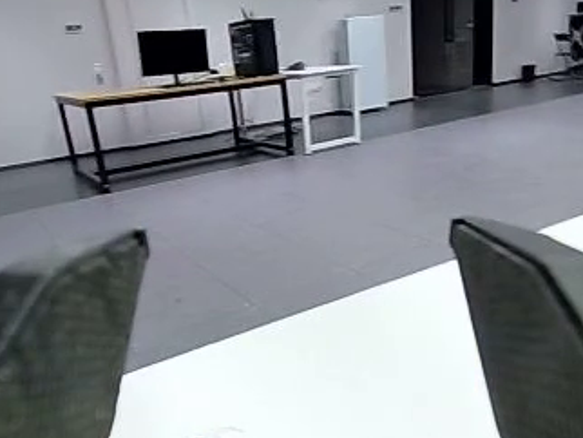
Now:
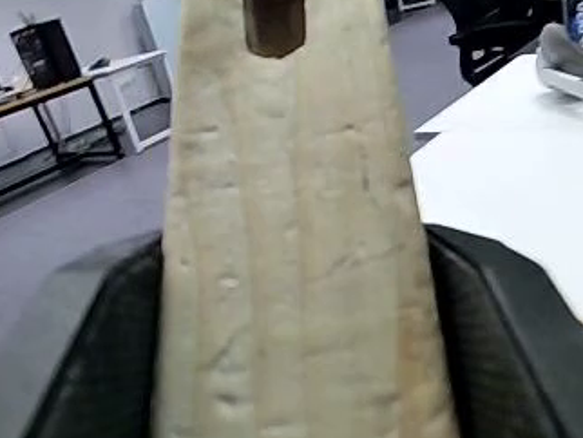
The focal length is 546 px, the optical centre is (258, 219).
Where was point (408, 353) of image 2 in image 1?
out of view
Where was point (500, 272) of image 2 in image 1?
on the gripper
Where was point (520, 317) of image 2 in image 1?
on the gripper
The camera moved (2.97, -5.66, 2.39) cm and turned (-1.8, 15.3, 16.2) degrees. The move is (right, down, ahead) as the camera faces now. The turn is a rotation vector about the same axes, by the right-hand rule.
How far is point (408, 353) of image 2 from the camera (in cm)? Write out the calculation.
Match in image 1: out of view, so can't triangulate
Depth: about 7.2 cm
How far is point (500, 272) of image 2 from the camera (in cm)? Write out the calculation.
Match in image 1: it moves with the camera, so can't triangulate
Depth: about 6.8 cm
